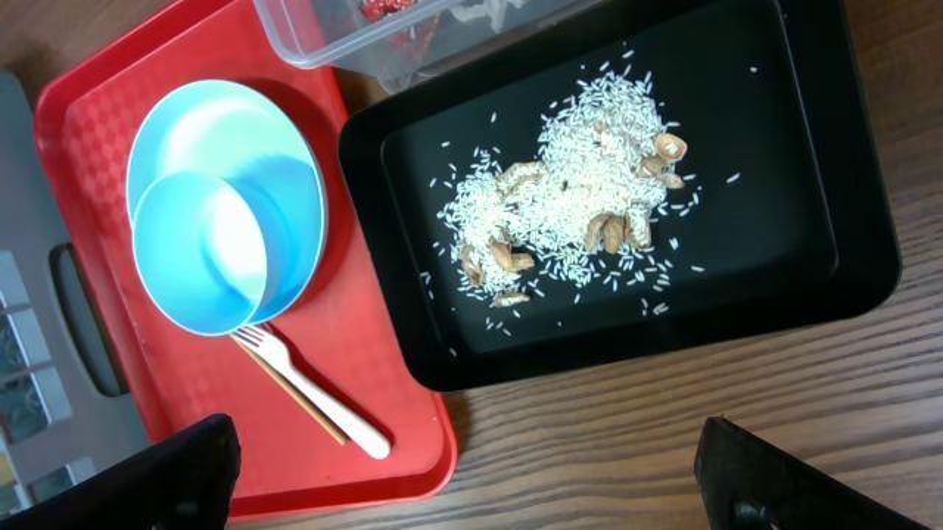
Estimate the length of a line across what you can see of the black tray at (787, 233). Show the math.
Physical size ≈ 27.3 cm
Edges: (364, 229), (867, 132)
Size in pixels = √((867 − 364)² + (229 − 132)²) = 512 px
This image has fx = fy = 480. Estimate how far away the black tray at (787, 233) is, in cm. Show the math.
Distance = focal length × physical size / size in pixels = 480 × 27.3 / 512 = 25.6 cm
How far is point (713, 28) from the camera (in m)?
0.26
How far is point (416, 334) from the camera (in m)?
0.33
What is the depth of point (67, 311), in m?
0.42
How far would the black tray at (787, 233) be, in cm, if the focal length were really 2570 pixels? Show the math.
Distance = focal length × physical size / size in pixels = 2570 × 27.3 / 512 = 137.0 cm
